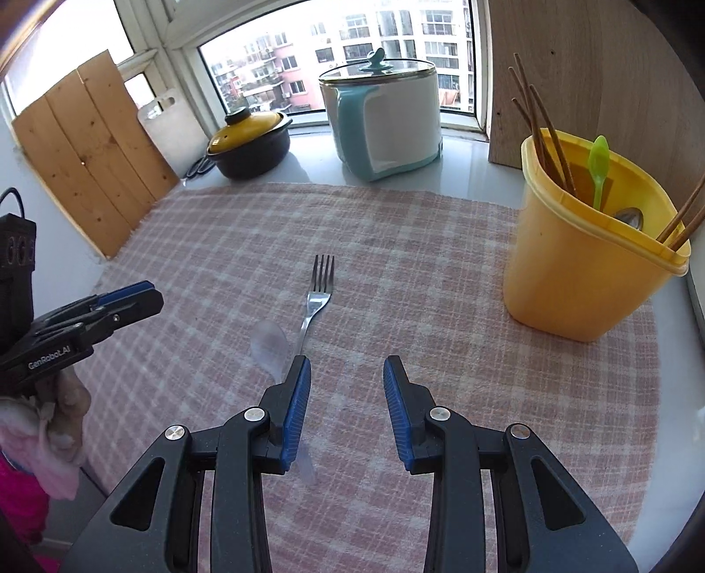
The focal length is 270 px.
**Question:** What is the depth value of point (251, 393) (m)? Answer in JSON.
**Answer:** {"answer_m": 0.224}

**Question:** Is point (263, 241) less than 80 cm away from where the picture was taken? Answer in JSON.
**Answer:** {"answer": true}

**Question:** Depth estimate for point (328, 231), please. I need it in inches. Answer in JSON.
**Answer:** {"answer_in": 12.4}

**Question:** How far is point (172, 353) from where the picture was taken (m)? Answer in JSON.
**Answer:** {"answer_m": 0.265}

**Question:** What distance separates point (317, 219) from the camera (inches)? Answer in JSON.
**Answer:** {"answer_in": 13.0}

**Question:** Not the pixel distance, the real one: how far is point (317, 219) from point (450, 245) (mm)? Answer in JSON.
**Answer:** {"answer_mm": 164}

